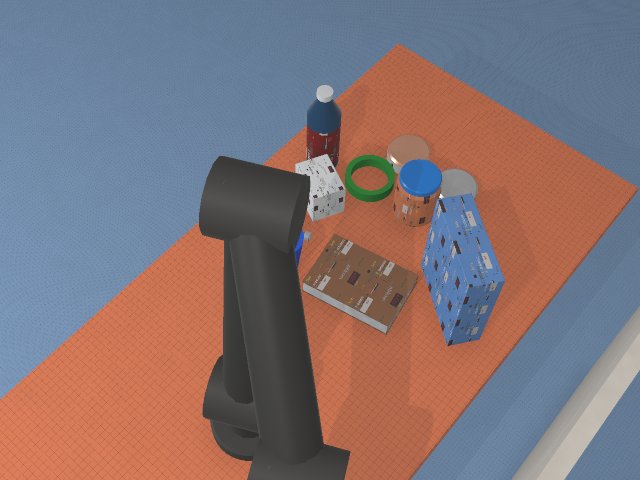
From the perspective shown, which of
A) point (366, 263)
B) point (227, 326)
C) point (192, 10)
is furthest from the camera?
point (192, 10)

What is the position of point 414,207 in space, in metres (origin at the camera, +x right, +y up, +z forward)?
(0.174, 0.060, 1.510)

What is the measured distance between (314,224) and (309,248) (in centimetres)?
5.5

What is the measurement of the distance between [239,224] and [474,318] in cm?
56.4

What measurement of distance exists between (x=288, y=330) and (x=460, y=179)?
0.733m

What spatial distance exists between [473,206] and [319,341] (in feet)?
1.174

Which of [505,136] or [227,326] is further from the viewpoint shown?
[505,136]

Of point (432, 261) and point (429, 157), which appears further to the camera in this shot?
point (429, 157)

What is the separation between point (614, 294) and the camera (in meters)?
2.335

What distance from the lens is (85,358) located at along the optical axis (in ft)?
4.647

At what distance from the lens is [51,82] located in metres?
2.710

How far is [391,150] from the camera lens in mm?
1624

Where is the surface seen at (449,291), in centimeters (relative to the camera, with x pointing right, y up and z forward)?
(21.6, -8.6, 136.8)

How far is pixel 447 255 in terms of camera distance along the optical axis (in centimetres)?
134.2

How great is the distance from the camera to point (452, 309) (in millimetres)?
1369

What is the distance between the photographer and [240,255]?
96.4 centimetres

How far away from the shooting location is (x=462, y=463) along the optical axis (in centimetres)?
207.0

